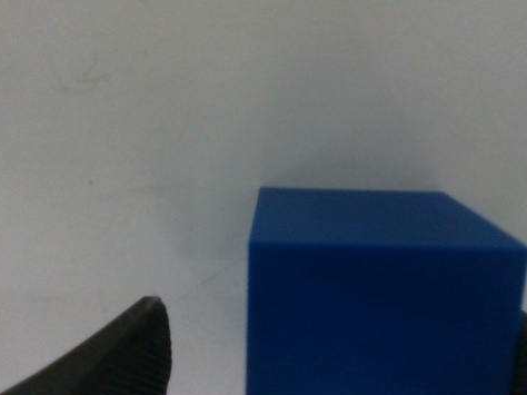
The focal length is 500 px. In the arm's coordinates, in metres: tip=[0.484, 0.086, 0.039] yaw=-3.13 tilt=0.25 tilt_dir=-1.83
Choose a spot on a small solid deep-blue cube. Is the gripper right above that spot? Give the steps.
Small solid deep-blue cube: pixel (388, 274)
Going straight down, the gripper lands at: (319, 338)
Offset right in the image ≈ 0.011 m
Offset up in the image ≈ 0.021 m
Image right, in the arm's axes = (cos(yaw), sin(yaw)) = (cos(-3.13), sin(-3.13)) = (-1.000, -0.012)
Image up, in the arm's axes = (-sin(yaw), cos(yaw)) = (0.012, -1.000)
Move = offset right × image right + offset up × image up = 0.011 × (-1.000, -0.012) + 0.021 × (0.012, -1.000) = (-0.011, -0.021) m
Target = tip + move = (0.484, 0.086) + (-0.011, -0.021) = (0.473, 0.065) m
Length of the move = √((-0.011)² + (-0.021)²) = 0.024 m
Lined up (within 0.02 m)? 0.024 ≥ 0.02, so no
